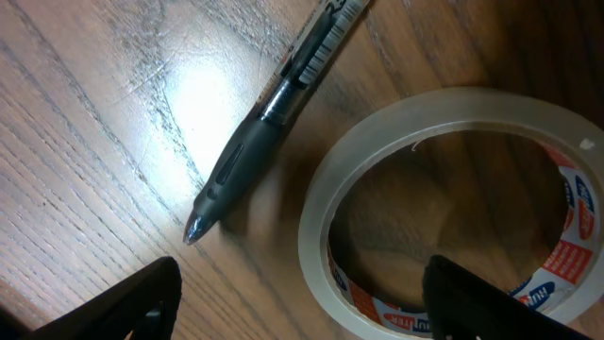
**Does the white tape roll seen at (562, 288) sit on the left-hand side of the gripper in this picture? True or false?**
false

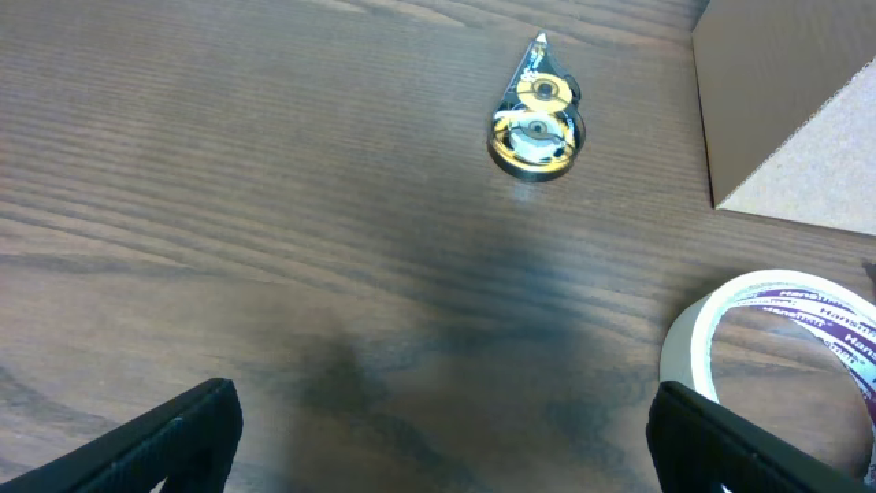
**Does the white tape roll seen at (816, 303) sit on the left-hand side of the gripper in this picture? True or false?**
false

